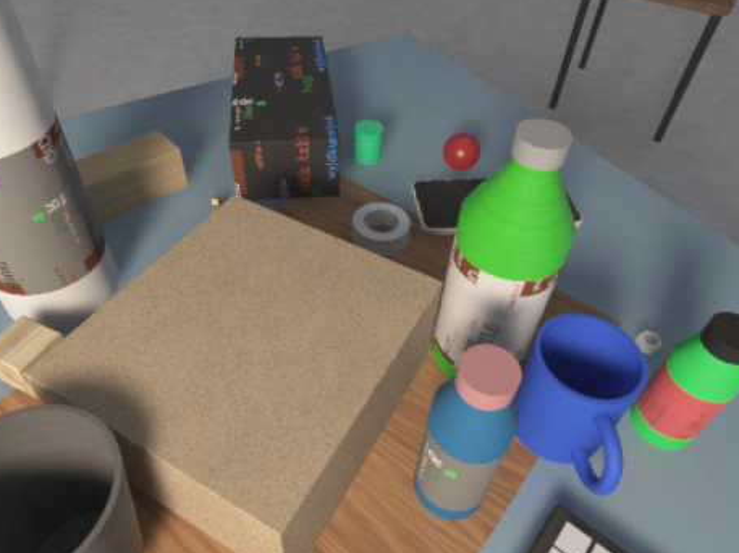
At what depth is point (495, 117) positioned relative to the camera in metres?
0.691

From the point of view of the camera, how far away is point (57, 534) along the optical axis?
33.4 centimetres

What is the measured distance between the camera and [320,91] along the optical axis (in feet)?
1.902

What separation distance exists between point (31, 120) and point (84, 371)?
0.157m

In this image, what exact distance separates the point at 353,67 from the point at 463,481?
23.72 inches

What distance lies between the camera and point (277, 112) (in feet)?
1.799

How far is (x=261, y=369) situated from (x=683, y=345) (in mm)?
263

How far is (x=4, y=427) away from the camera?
28.1 cm

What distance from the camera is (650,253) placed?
21.14 inches

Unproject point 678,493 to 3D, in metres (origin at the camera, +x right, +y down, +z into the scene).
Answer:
(0.204, 0.143, 0.377)

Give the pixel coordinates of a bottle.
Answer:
(696, 380)

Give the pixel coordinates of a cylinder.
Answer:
(367, 143)

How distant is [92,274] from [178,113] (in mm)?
296

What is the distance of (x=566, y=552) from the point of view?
0.332 m

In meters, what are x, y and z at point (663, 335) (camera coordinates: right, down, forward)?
(0.242, 0.048, 0.469)

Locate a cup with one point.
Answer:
(26, 519)

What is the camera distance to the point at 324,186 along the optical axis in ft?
1.830
